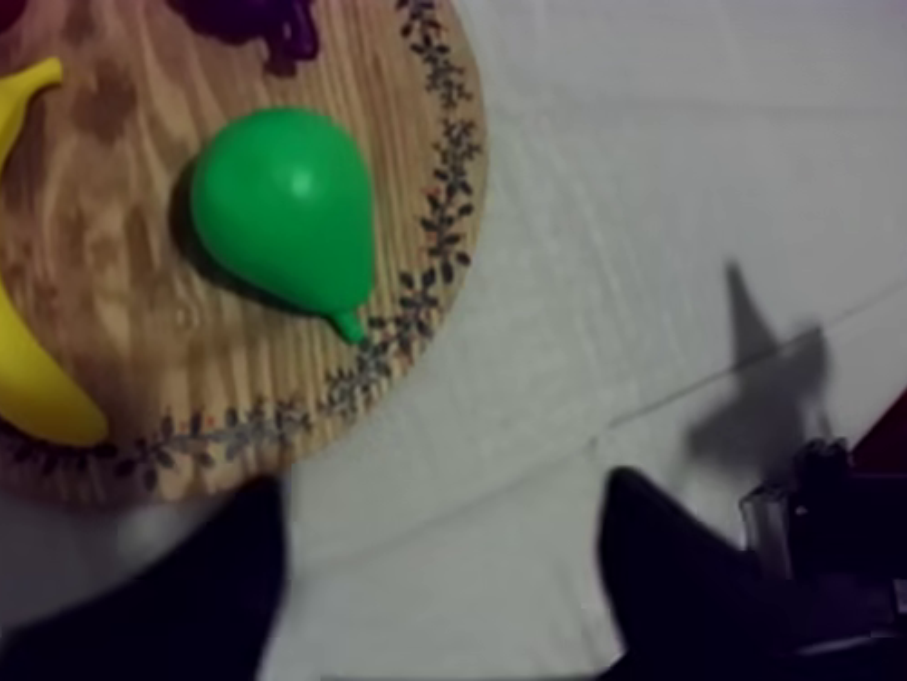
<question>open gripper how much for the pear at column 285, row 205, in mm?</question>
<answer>Something like 68 millimeters.</answer>
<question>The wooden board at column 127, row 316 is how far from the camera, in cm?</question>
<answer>26.3 centimeters, roughly.</answer>
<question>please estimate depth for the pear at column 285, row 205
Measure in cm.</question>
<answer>That's 24.0 centimeters.</answer>
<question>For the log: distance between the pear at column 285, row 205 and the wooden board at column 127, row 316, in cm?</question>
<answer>Estimated: 8.4 centimeters.</answer>
